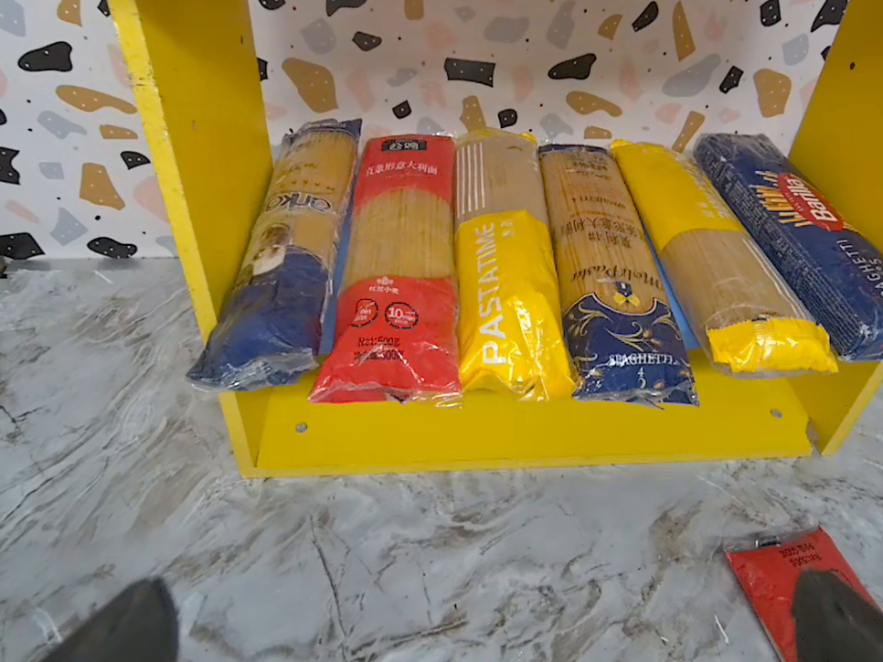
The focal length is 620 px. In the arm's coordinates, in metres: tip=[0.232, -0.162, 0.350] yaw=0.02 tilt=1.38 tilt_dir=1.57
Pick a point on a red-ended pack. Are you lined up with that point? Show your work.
Red-ended pack: pixel (393, 358)
Going straight down, the gripper lands: below the image
Gap right in the image ≈ -0.035 m
Gap up in the image ≈ 0.213 m
Image right, in the arm's axes = (cos(yaw), sin(yaw)) = (cos(0.02), sin(0.02)) = (1.000, 0.020)
Image up, in the arm's axes = (-sin(yaw), cos(yaw)) = (-0.020, 1.000)
Move = gap right × image right + gap up × image up = -0.035 × (1.000, 0.020) + 0.213 × (-0.020, 1.000) = (-0.039, 0.212) m
Target = tip + move = (0.232, -0.162) + (-0.039, 0.212) = (0.193, 0.050) m
Length of the move = √((-0.039)² + 0.212²) = 0.216 m
Lined up (within 0.02 m)? 0.216 ≥ 0.02, so no
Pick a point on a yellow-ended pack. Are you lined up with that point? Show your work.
Yellow-ended pack: pixel (759, 332)
Going straight down, the gripper lands: below the image
Gap right in the image ≈ 0.198 m
Gap up in the image ≈ 0.247 m
Image right, in the arm's axes = (cos(yaw), sin(yaw)) = (cos(0.02), sin(0.02)) = (1.000, 0.020)
Image up, in the arm's axes = (-sin(yaw), cos(yaw)) = (-0.020, 1.000)
Move = gap right × image right + gap up × image up = 0.198 × (1.000, 0.020) + 0.247 × (-0.020, 1.000) = (0.193, 0.251) m
Target = tip + move = (0.232, -0.162) + (0.193, 0.251) = (0.425, 0.089) m
Length of the move = √(0.193² + 0.251²) = 0.317 m
Lined up (within 0.02 m)? 0.317 ≥ 0.02, so no
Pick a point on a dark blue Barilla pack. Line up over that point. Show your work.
Dark blue Barilla pack: pixel (880, 320)
Going straight down, the gripper lands: below the image
Gap right in the image ≈ 0.285 m
Gap up in the image ≈ 0.259 m
Image right, in the arm's axes = (cos(yaw), sin(yaw)) = (cos(0.02), sin(0.02)) = (1.000, 0.020)
Image up, in the arm's axes = (-sin(yaw), cos(yaw)) = (-0.020, 1.000)
Move = gap right × image right + gap up × image up = 0.285 × (1.000, 0.020) + 0.259 × (-0.020, 1.000) = (0.280, 0.265) m
Target = tip + move = (0.232, -0.162) + (0.280, 0.265) = (0.512, 0.103) m
Length of the move = √(0.280² + 0.265²) = 0.386 m
Already lined up (within 0.02 m)? 0.386 ≥ 0.02, so no
